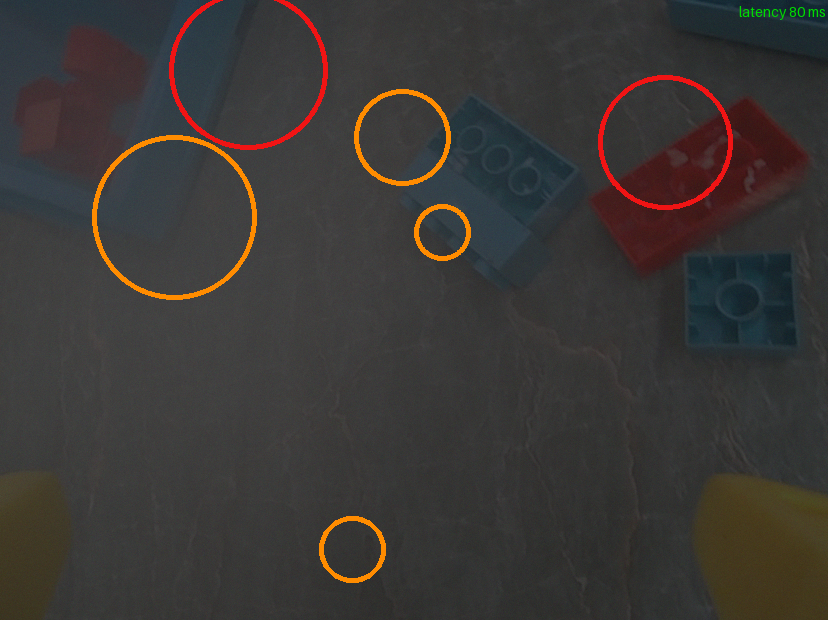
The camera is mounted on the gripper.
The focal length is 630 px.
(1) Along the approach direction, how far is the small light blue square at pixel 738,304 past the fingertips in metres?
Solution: 0.116 metres
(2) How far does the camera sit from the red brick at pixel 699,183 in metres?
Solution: 0.224 metres
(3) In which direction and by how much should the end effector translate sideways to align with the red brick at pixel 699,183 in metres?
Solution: Right 0.113 metres
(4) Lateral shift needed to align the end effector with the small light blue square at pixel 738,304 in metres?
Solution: Right 0.120 metres
